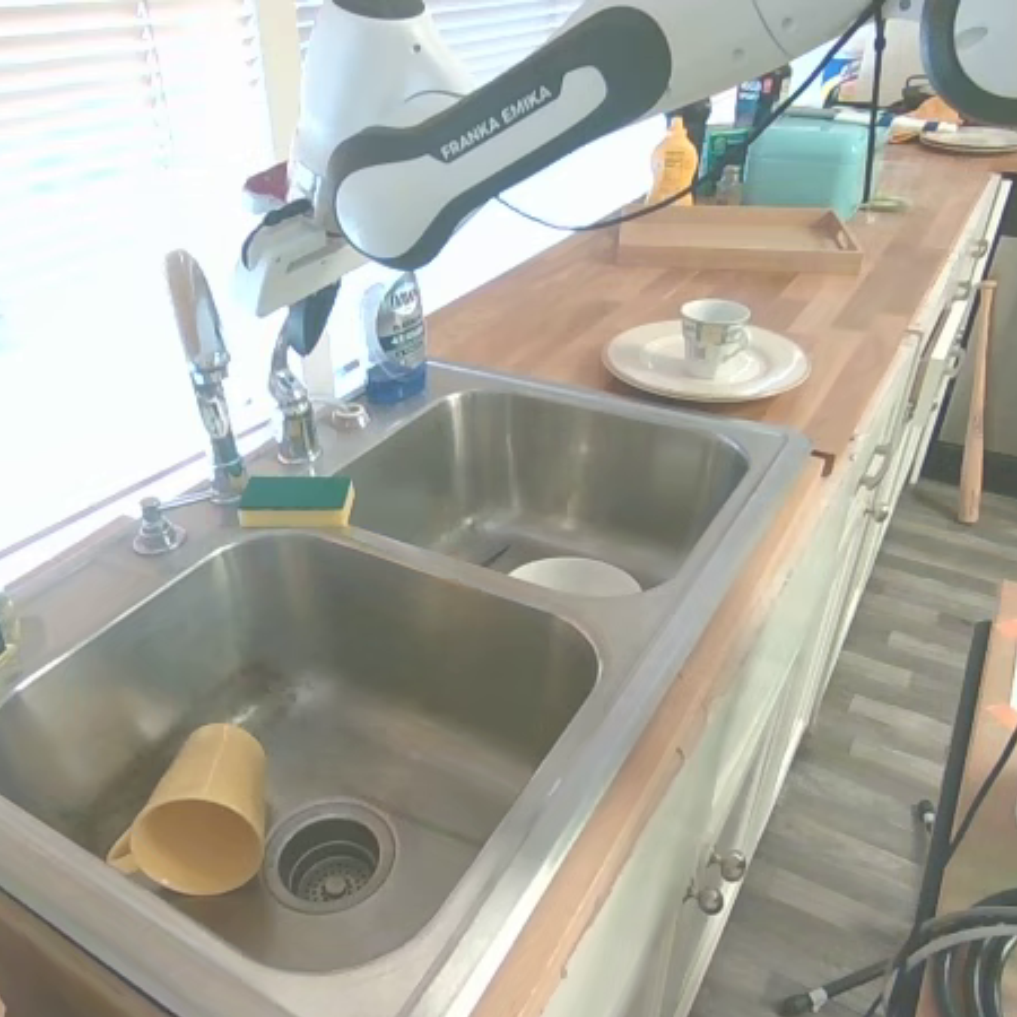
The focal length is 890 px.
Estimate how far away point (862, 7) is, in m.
0.497
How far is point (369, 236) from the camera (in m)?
0.625
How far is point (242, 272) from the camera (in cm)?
74.6
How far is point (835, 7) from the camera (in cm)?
49.4
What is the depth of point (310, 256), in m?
0.776
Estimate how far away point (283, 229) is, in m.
0.737
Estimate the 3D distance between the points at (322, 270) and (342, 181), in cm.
19.0
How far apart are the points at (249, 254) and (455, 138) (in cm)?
23.0
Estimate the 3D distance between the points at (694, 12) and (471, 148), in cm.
15.0
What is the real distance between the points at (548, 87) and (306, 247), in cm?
28.7
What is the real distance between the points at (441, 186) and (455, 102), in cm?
10.2
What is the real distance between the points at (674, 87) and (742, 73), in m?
0.047
